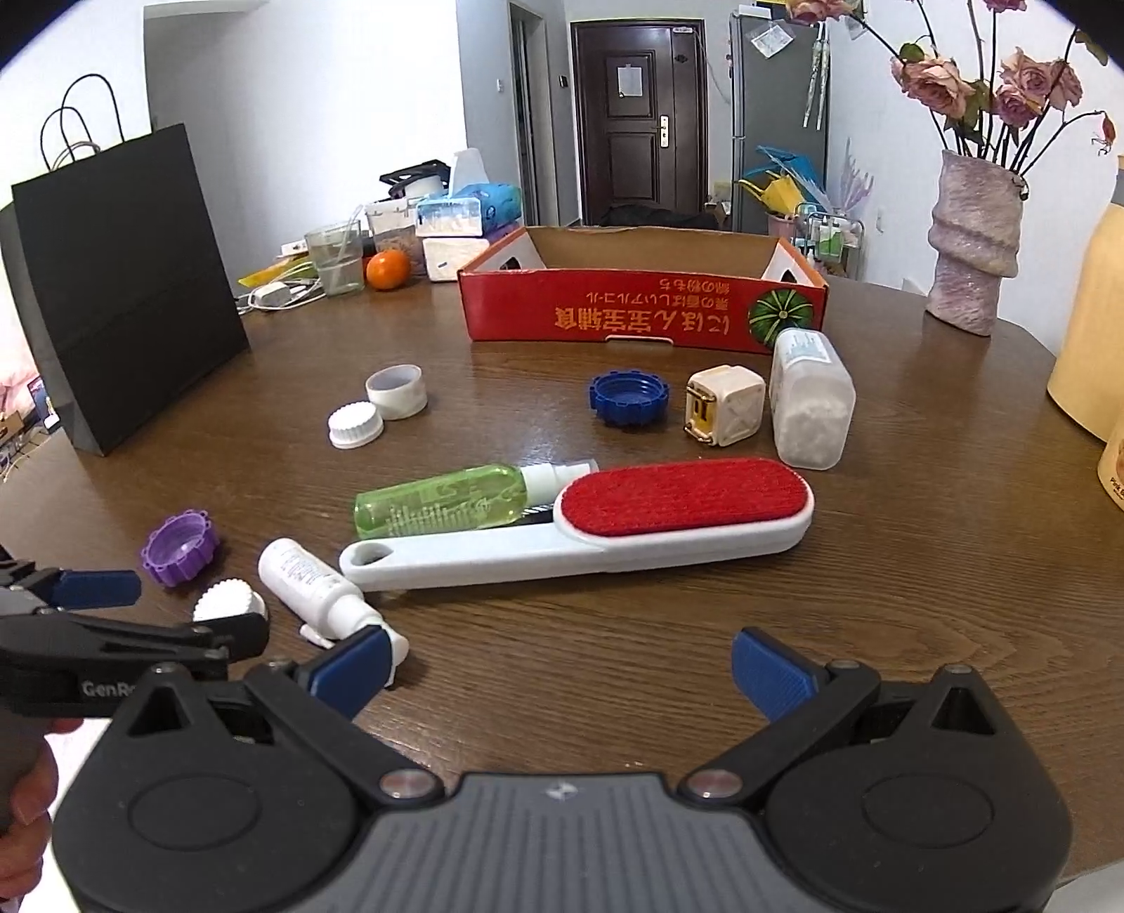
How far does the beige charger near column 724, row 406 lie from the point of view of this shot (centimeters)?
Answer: About 31cm
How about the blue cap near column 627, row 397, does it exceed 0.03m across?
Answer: Yes
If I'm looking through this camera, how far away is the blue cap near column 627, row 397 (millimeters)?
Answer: About 359mm
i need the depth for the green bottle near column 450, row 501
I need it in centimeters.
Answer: About 26cm
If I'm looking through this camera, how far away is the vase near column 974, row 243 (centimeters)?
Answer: About 44cm
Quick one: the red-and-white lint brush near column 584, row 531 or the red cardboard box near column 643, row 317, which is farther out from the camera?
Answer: The red cardboard box
